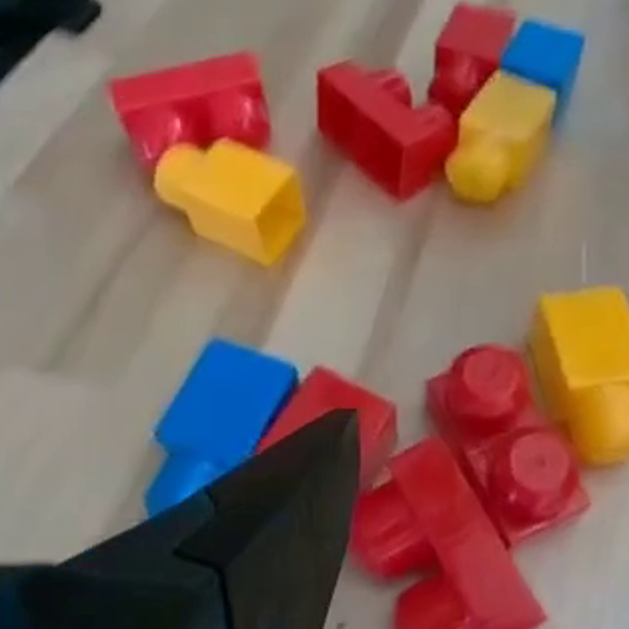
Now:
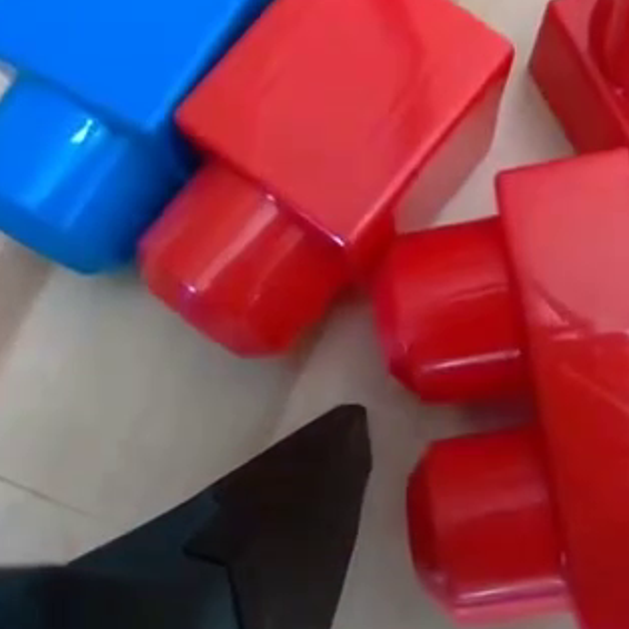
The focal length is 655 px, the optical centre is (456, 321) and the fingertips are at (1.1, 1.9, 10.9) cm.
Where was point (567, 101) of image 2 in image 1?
[439, 415]
